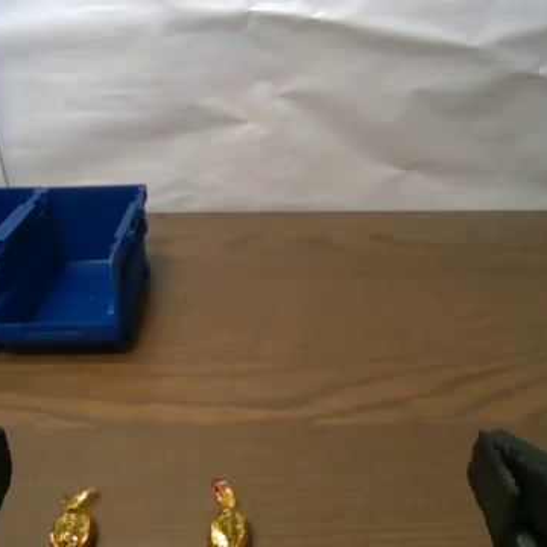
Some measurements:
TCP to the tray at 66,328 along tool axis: 22.5 cm
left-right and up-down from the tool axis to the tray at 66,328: left 13.5 cm and down 13.0 cm
